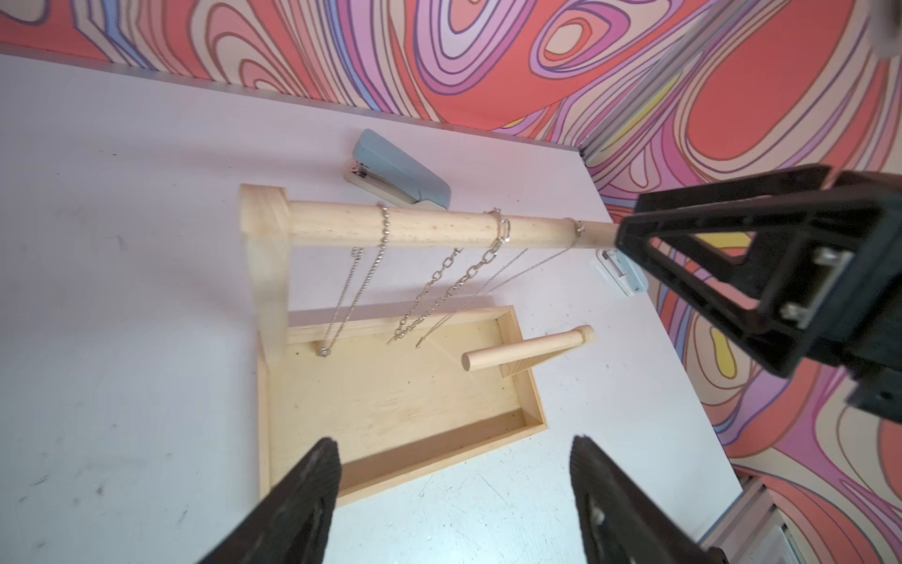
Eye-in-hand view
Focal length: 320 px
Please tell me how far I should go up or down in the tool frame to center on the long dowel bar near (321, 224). Up 4.9 cm
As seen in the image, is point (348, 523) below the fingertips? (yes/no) Yes
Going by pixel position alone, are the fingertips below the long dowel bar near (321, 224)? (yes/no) Yes
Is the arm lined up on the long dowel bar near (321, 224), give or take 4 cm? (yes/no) No
